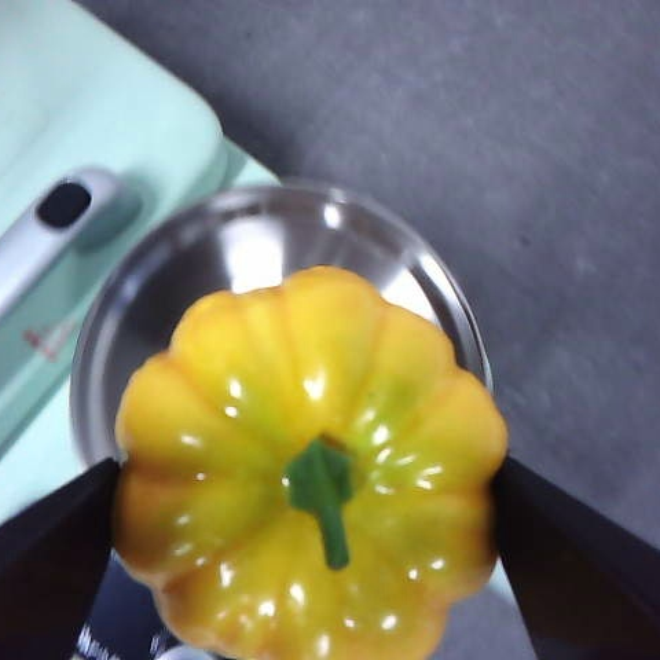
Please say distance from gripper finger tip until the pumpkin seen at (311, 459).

Distance is 1 inch.

